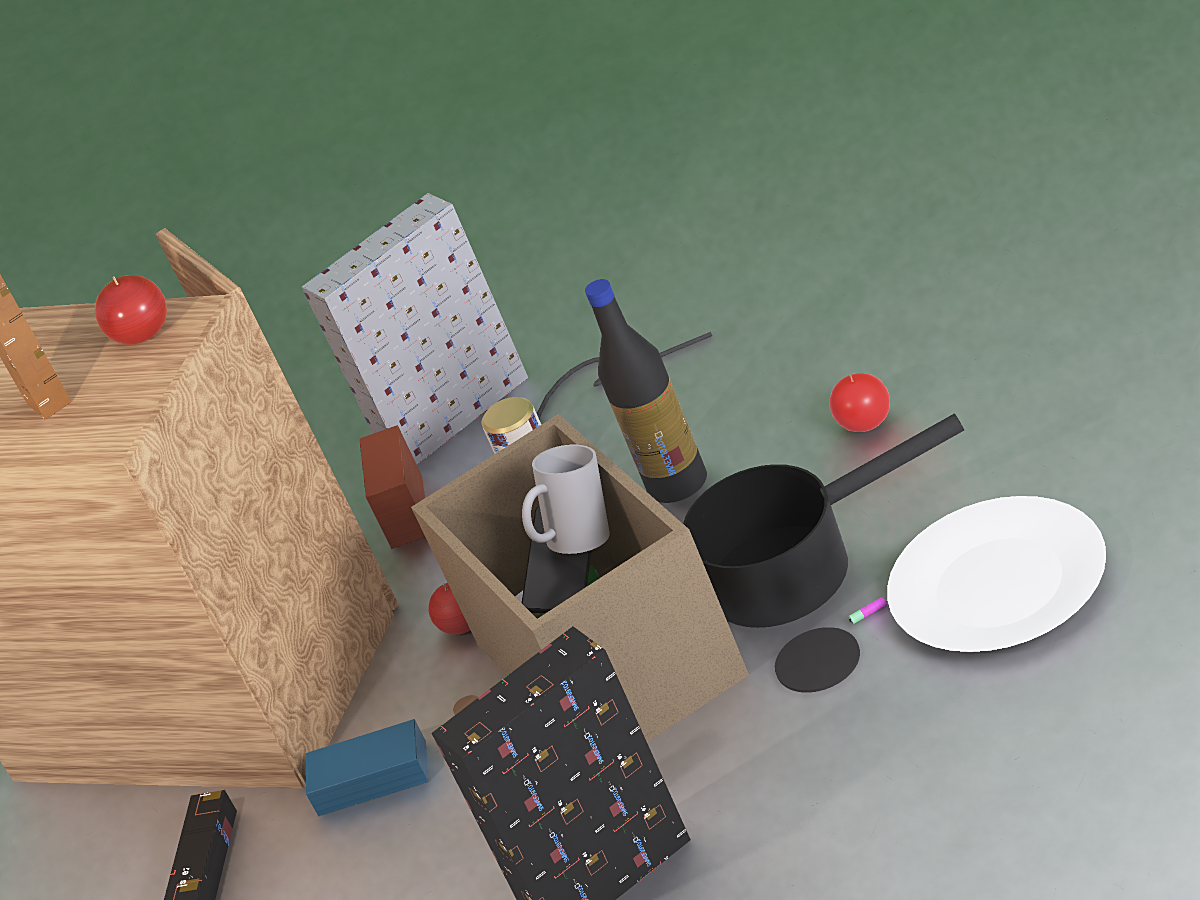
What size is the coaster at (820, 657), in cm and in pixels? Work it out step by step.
Real size ≈ 9.4 cm
Edge pixels: (777, 675), (857, 643)
Size in pixels = √((857 − 777)² + (675 − 643)²) = 86 px
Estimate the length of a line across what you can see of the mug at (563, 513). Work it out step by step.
Real size ≈ 12.0 cm
Edge pixels: (552, 448), (570, 553)
Size in pixels = √((570 − 552)² + (553 − 448)²) = 107 px
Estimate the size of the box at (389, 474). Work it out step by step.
Real size ≈ 14.7 cm
Edge pixels: (374, 433), (413, 540)
Size in pixels = √((413 − 374)² + (540 − 433)²) = 114 px
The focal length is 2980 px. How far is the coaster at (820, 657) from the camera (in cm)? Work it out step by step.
Depth = focal length × real size ÷ size in pixels = 2980 × 9.4 ÷ 86 = 325.7 cm
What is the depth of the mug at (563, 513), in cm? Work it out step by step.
Depth = focal length × real size ÷ size in pixels = 2980 × 12.0 ÷ 107 = 334.2 cm
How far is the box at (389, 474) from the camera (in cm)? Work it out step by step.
Depth = focal length × real size ÷ size in pixels = 2980 × 14.7 ÷ 114 = 384.3 cm
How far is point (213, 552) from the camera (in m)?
3.225
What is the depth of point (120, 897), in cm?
334.0
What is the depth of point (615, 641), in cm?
317.0
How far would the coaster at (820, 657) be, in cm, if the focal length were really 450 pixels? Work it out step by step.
Depth = focal length × real size ÷ size in pixels = 450 × 9.4 ÷ 86 = 49.2 cm
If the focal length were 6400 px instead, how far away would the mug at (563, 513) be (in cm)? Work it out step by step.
Depth = focal length × real size ÷ size in pixels = 6400 × 12.0 ÷ 107 = 717.8 cm
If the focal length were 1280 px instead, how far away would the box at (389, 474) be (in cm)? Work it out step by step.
Depth = focal length × real size ÷ size in pixels = 1280 × 14.7 ÷ 114 = 165.1 cm
